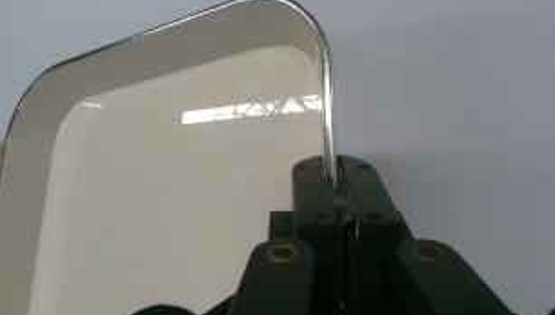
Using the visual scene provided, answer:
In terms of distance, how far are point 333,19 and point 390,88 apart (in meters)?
0.060

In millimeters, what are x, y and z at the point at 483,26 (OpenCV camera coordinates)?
(93, -59, 175)

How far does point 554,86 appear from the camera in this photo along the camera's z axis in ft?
0.501

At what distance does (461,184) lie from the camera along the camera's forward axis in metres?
0.154

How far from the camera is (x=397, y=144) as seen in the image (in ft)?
0.565

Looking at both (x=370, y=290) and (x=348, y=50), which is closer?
(x=370, y=290)

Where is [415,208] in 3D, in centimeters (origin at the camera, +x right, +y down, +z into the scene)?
(5.7, 2.1, 16.0)

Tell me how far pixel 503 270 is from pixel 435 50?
0.331 feet

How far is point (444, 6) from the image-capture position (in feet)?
0.613

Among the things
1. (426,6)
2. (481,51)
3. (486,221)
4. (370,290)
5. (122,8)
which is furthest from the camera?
(122,8)

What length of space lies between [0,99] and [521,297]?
1.506 ft

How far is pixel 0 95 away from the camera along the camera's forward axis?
0.405 meters

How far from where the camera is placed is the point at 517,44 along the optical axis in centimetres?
16.5

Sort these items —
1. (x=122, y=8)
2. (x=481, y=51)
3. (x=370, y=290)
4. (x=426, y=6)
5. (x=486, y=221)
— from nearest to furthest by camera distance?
(x=370, y=290) < (x=486, y=221) < (x=481, y=51) < (x=426, y=6) < (x=122, y=8)

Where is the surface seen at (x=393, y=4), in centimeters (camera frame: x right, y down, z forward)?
(6.0, -7.8, 20.1)

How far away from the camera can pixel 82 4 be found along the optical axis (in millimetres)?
389

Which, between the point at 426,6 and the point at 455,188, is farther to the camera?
the point at 426,6

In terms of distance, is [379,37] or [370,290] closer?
[370,290]

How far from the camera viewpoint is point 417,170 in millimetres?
164

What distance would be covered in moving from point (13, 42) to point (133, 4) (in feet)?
0.644

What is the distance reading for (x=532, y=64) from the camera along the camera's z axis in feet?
0.524

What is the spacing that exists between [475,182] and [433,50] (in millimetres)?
67

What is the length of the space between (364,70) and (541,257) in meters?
0.112
